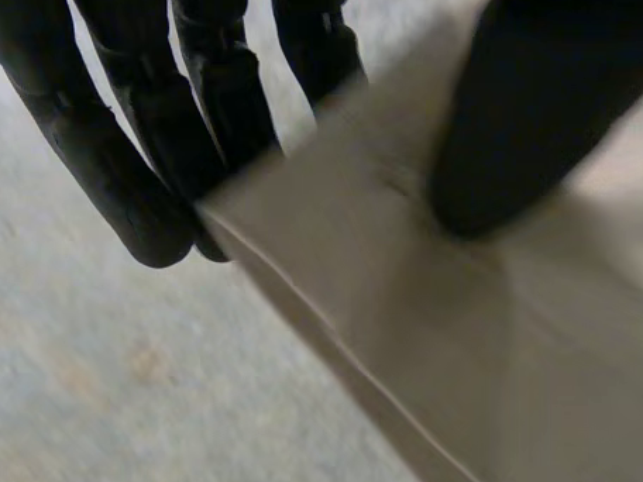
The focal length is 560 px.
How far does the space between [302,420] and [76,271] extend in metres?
0.244

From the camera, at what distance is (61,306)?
0.478m

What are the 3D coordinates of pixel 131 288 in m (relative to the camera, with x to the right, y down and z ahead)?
(-0.171, 0.043, 0.490)

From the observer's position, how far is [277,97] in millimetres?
581

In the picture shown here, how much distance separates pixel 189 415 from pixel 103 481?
90 millimetres

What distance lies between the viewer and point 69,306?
47.9 centimetres

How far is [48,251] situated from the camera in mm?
487

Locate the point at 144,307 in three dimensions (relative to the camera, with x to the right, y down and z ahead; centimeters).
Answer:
(-15.9, 6.0, 48.7)

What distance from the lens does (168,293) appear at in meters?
0.491

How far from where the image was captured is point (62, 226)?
49.4 cm

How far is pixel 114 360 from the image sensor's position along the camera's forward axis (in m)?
0.473

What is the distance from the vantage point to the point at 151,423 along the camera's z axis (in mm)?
466

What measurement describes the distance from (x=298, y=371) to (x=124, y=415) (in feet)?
0.513

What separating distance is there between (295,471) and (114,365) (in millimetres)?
185

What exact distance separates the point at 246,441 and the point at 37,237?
26.4 centimetres

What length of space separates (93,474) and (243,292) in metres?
0.201

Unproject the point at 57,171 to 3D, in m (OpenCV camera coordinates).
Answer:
(-0.247, -0.065, 0.506)

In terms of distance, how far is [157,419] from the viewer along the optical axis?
46.7 cm
